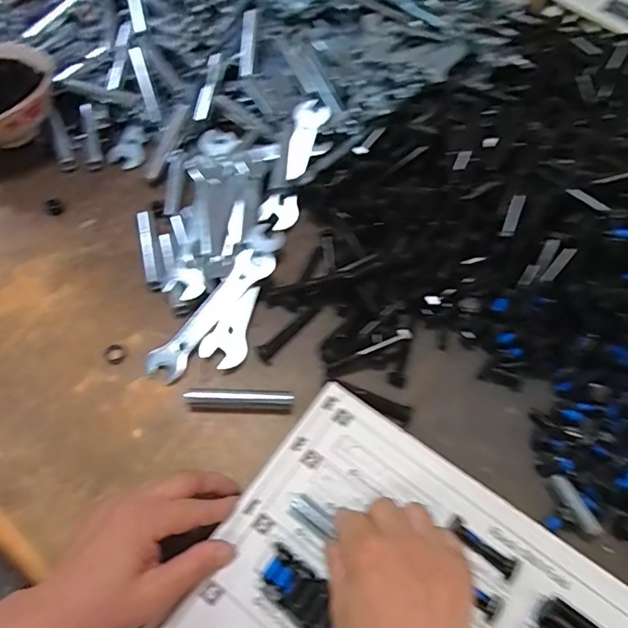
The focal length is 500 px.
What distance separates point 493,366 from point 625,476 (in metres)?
0.133

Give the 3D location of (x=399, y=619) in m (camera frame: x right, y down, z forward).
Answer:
(0.047, 0.166, 0.272)

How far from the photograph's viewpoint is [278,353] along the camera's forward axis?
464mm

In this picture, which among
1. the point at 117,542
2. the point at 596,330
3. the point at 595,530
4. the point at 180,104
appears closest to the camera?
the point at 117,542

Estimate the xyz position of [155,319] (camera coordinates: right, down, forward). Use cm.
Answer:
(-15.0, 0.5, 47.4)

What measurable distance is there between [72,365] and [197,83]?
0.363 m

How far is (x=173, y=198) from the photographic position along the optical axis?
0.536m

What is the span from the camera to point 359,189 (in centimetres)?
51.0

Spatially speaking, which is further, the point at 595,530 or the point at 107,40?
the point at 107,40

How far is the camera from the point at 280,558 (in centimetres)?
35.2

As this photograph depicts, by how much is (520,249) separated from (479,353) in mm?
104

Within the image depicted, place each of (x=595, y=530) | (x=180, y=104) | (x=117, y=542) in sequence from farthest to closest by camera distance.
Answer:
(x=180, y=104), (x=595, y=530), (x=117, y=542)

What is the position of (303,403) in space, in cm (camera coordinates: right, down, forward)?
(-0.9, 7.8, 43.9)

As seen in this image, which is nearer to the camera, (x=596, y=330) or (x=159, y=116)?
(x=596, y=330)

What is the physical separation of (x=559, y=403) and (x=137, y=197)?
1.548ft

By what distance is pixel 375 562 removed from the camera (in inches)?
11.30

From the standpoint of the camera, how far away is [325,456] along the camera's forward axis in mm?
398

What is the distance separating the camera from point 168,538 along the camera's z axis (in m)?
0.335

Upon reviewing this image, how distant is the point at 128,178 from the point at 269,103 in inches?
7.46

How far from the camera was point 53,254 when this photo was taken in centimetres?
50.5

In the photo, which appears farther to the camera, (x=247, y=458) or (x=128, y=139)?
(x=128, y=139)

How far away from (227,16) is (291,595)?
64.1 cm

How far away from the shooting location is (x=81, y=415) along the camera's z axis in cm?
41.8
